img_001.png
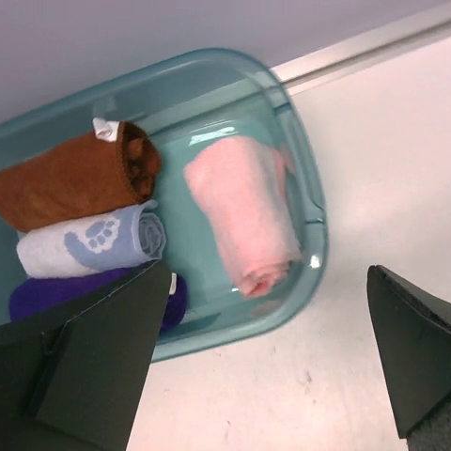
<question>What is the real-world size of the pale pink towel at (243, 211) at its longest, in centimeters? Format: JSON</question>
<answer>{"estimate_cm": 13.4}</answer>
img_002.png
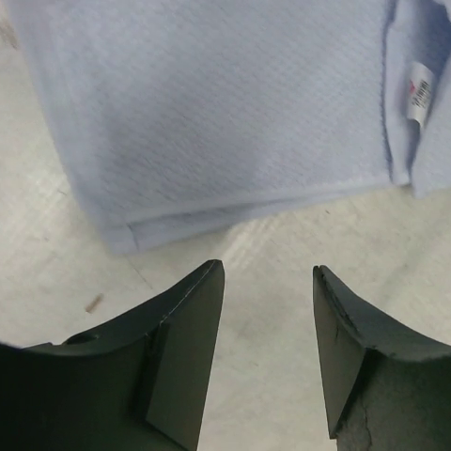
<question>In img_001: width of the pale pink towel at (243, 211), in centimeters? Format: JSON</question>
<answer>{"estimate_cm": 7.2}</answer>
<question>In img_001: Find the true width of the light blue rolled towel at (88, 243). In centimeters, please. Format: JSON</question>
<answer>{"estimate_cm": 5.4}</answer>
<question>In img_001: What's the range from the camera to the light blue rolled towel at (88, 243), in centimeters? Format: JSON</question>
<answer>{"estimate_cm": 34.1}</answer>
